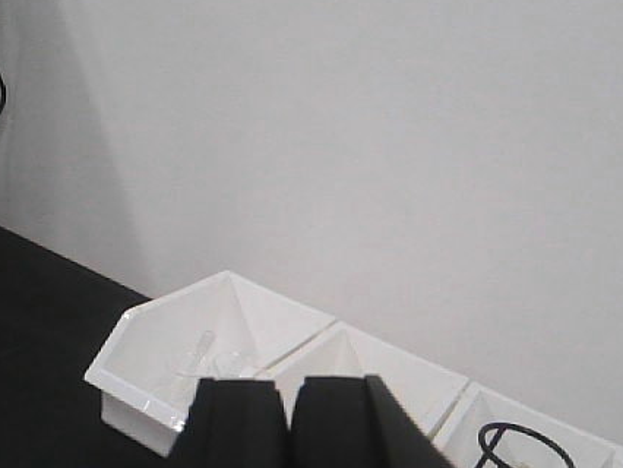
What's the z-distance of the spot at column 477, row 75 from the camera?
0.767 meters

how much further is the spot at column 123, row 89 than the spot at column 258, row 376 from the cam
0.233 meters

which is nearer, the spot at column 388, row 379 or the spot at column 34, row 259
the spot at column 388, row 379

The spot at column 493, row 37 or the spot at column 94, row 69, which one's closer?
the spot at column 493, row 37

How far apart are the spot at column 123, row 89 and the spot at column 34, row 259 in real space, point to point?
0.288 meters

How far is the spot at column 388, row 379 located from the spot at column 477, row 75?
0.339 meters

